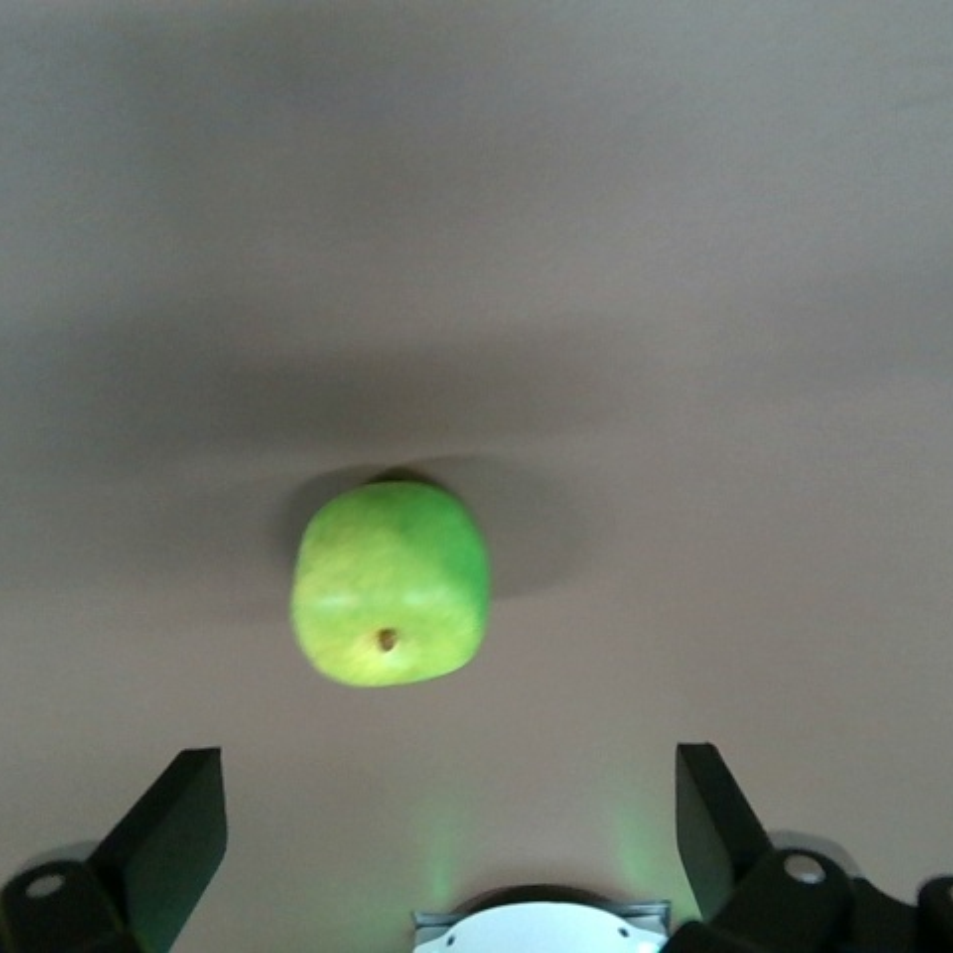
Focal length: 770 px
Q: Which way is the apple from the hand, and how far along each of the hand's axes? Answer in inches. Answer in a sentence.
A: The move that takes the tool tip to the apple, in its own frame, is 1.1 in to the left, 0.7 in up and 4.5 in forward.
